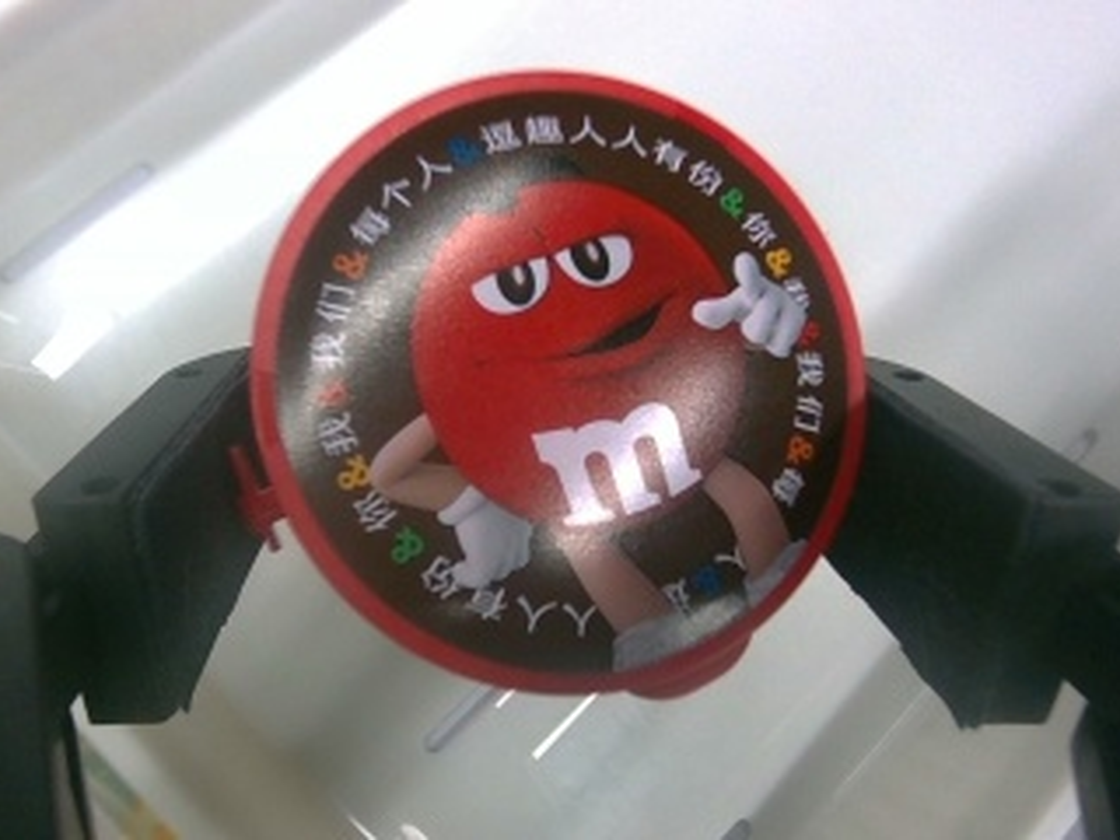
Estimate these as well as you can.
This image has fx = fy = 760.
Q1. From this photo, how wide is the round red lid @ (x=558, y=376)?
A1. 2.3 inches

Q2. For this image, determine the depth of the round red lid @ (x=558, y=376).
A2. 2.7 inches

